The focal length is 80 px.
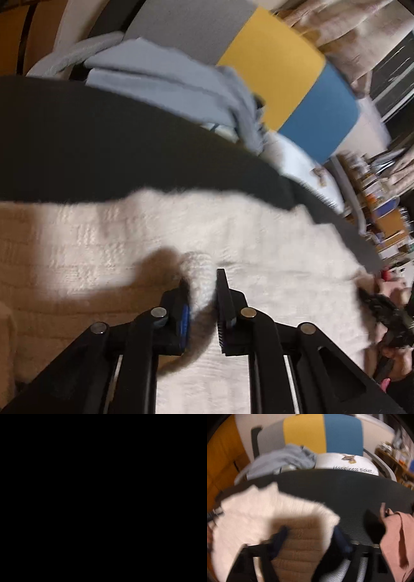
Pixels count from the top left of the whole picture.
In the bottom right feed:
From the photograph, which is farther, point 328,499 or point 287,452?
point 287,452

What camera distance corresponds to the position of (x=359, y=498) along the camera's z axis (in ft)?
0.570

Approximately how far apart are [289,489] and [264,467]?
19.23 inches

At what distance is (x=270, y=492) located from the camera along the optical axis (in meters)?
0.201

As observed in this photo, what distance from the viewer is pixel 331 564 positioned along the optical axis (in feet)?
0.339

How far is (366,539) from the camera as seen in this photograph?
117mm

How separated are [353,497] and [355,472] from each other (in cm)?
12.6

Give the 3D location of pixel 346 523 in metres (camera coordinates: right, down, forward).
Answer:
(0.072, 0.037, 0.145)

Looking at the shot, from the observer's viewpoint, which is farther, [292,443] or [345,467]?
[292,443]

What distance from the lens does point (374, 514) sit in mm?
142

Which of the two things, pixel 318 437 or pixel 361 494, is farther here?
pixel 318 437

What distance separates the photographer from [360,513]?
0.151 metres

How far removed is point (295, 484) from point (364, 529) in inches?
8.60

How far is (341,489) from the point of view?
0.198 metres

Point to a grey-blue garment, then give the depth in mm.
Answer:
(284,458), 502 mm

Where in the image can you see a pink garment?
(394, 537)

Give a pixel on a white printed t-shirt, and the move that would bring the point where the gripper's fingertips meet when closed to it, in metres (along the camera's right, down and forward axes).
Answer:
[346,464], offset (0.232, -0.292, 0.294)

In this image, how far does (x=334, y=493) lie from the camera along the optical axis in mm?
194

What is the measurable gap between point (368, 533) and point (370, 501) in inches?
3.47

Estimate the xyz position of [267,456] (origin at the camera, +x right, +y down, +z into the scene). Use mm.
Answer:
(-415, -474, 589)
